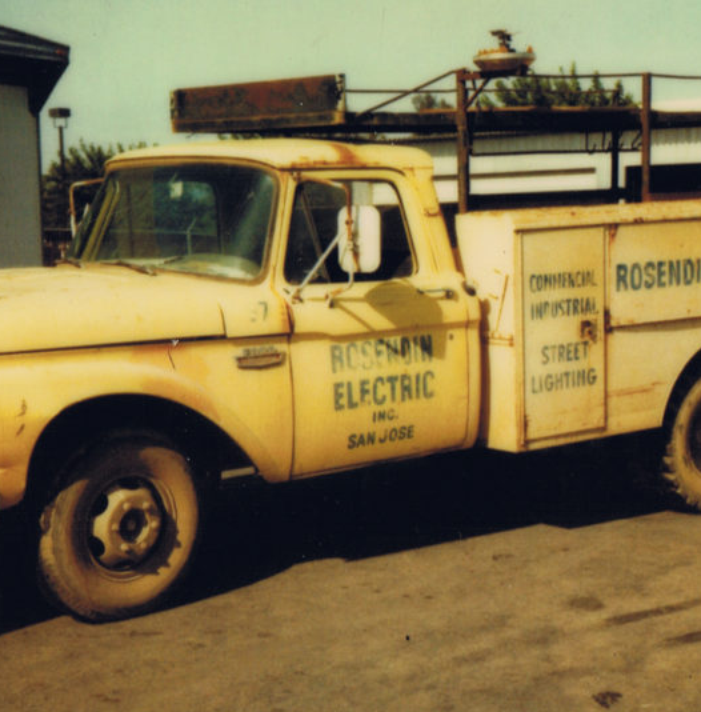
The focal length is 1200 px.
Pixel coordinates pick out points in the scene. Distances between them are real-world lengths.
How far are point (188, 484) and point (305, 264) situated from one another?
120 cm

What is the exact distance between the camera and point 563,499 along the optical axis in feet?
25.3

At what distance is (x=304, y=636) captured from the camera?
519cm

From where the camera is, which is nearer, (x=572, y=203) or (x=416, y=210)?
(x=416, y=210)

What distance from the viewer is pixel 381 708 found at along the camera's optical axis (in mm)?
4378

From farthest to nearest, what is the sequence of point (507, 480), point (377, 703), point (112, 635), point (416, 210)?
point (507, 480) → point (416, 210) → point (112, 635) → point (377, 703)

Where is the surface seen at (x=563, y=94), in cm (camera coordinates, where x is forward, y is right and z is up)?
(3686, 647, 796)

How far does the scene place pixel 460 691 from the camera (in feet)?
14.8

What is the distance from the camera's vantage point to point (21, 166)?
52.1ft

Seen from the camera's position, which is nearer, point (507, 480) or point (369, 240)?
point (369, 240)

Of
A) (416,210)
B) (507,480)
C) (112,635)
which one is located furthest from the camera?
(507,480)

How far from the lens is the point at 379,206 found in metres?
6.28

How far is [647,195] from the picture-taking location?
24.8ft

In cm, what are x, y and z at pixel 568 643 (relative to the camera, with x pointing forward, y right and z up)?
(503, 92, -121)

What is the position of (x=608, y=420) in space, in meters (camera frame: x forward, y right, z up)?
(6.65, 1.43, -0.36)

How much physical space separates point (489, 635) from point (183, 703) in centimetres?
141

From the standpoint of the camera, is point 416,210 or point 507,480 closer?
point 416,210

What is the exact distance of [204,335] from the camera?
5400 millimetres

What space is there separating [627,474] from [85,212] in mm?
3547

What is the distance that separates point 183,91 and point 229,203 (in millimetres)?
1528

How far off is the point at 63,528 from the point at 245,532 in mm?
1914

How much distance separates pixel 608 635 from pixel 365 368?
1.70 m

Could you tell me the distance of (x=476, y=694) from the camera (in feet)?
14.7
